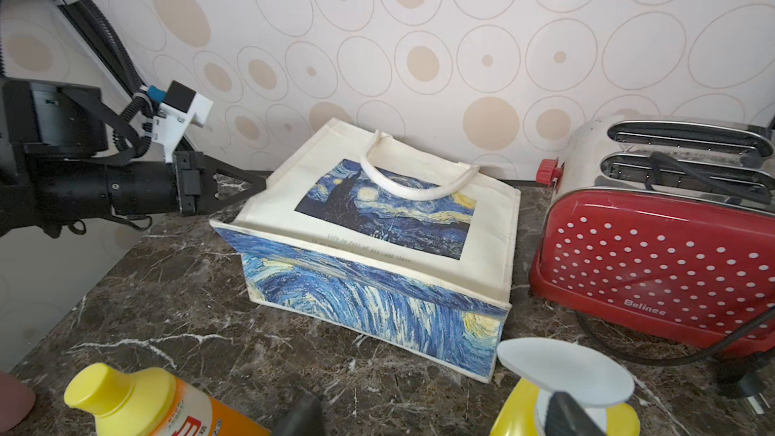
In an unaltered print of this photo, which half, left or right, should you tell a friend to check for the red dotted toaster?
right

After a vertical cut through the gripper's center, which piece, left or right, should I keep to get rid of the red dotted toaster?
left

